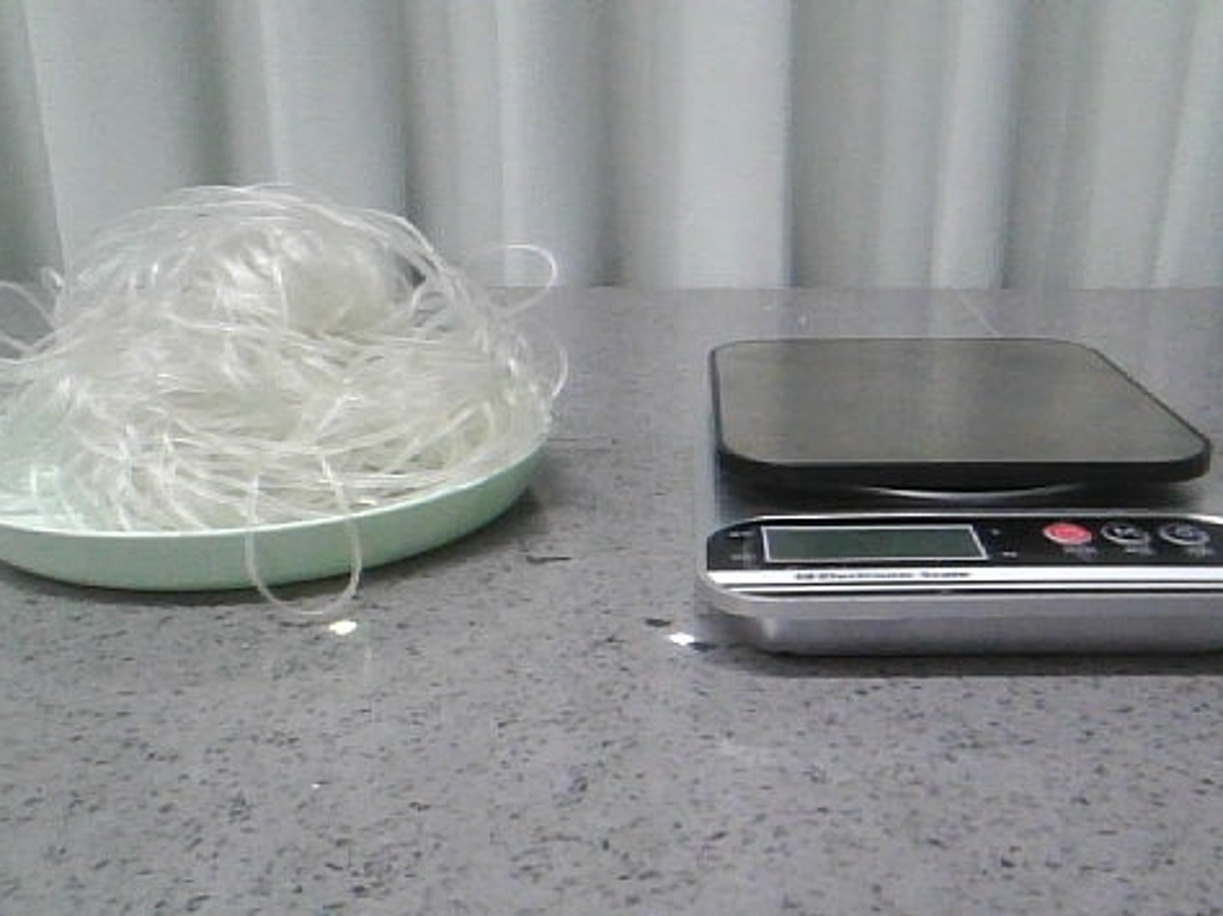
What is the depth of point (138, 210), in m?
0.758
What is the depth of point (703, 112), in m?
0.742
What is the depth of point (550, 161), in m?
0.741
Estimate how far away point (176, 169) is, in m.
0.762
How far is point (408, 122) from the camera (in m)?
0.798
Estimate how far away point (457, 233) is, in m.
0.815
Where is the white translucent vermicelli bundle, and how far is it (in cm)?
(241, 357), 34.3 cm
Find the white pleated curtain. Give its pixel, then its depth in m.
(651, 145), 0.804 m
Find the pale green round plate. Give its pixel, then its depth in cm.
(78, 509), 35.6 cm
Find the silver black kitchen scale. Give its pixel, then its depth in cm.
(901, 496), 34.7 cm
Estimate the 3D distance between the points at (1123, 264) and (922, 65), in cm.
18.0
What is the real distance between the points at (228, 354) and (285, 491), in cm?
3.9
